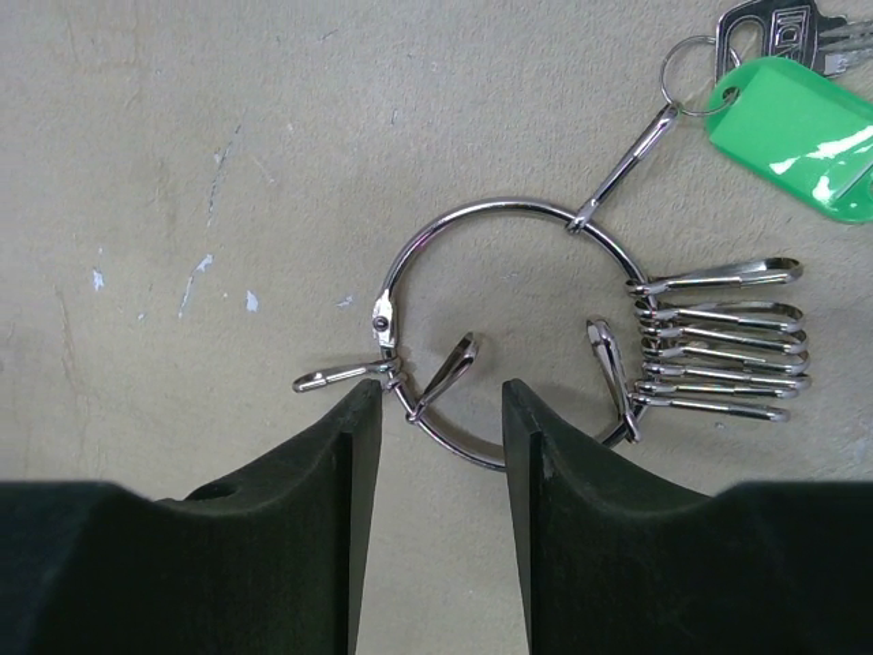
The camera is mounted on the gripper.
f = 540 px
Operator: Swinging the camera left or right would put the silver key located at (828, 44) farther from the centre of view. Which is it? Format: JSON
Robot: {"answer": "left"}
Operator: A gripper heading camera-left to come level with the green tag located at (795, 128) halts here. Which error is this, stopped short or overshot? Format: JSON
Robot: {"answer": "overshot"}
